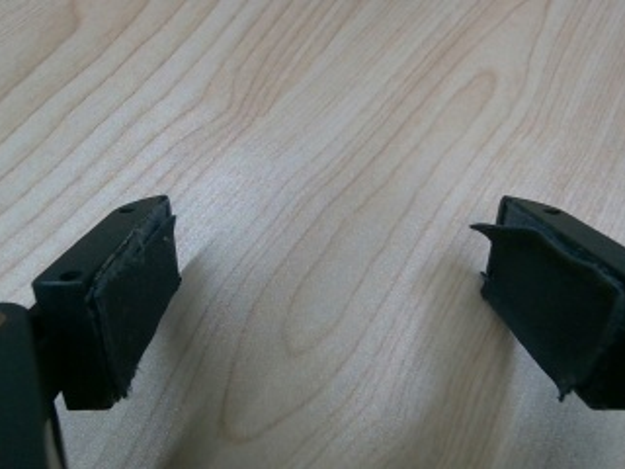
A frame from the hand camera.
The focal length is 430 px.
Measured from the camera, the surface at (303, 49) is 5.3in away.
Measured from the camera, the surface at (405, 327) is 4.0in away.
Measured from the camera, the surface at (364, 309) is 4.0in away.
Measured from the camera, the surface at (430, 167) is 4.7in away.
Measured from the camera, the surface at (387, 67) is 5.2in away.
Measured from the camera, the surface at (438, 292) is 4.1in away.
